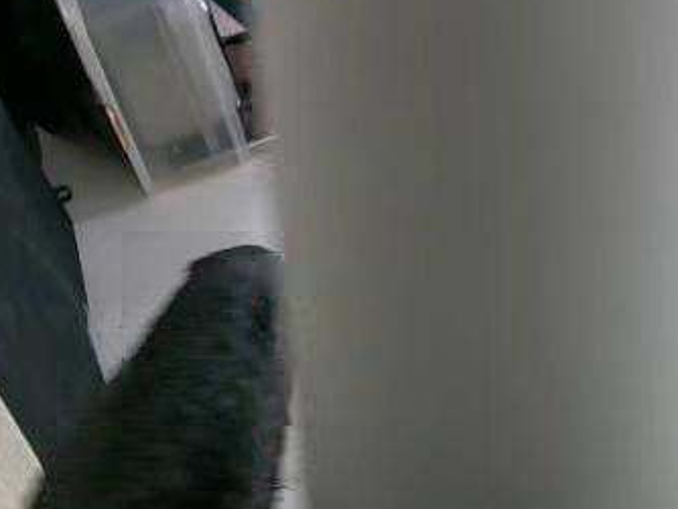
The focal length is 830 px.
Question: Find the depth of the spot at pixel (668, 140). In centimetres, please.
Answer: Close to 5.8 cm.

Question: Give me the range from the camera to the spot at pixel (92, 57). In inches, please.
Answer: About 37.4 in from the camera.

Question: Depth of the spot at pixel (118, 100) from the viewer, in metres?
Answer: It's about 0.997 m away.

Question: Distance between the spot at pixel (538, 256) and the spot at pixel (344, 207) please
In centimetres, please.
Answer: 1.6 cm or so.

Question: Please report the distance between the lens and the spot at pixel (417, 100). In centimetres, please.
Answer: 6.0 cm or so.

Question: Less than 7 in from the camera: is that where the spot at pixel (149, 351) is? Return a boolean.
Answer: true

